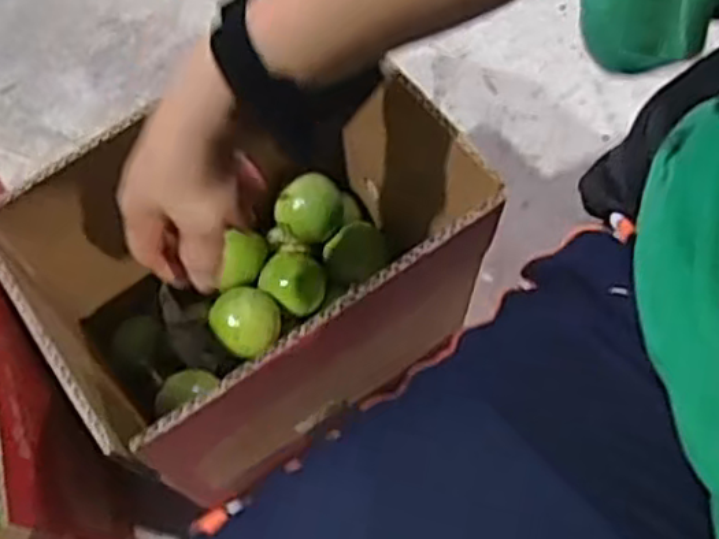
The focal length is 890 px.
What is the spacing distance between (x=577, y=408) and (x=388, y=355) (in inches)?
11.37

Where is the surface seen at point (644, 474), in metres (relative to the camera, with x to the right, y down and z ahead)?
(0.119, 0.086, 0.378)

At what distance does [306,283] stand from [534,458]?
356 millimetres

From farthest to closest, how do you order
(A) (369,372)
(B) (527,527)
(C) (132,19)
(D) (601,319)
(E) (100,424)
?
(C) (132,19)
(A) (369,372)
(E) (100,424)
(D) (601,319)
(B) (527,527)

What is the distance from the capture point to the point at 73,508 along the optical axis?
0.605m

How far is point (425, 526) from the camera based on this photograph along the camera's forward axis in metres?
0.372

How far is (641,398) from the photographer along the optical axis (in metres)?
0.392

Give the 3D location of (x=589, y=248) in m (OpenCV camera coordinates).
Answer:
(0.118, -0.011, 0.461)

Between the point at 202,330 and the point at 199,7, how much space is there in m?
0.400

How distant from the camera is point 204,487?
0.661 m

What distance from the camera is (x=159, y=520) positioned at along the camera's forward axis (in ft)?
2.406

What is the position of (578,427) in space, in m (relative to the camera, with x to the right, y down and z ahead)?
(0.093, 0.067, 0.382)

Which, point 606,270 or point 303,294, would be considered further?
point 303,294

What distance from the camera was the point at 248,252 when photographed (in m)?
0.705

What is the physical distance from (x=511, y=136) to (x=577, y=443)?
520mm

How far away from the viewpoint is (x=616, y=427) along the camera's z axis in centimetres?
38.4

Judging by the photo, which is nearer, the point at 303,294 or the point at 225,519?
the point at 225,519

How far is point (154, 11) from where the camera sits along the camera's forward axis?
0.920 metres

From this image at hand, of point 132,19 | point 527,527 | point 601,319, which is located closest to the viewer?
point 527,527

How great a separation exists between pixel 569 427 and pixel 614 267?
96mm

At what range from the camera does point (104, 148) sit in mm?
538

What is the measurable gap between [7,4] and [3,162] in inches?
6.95
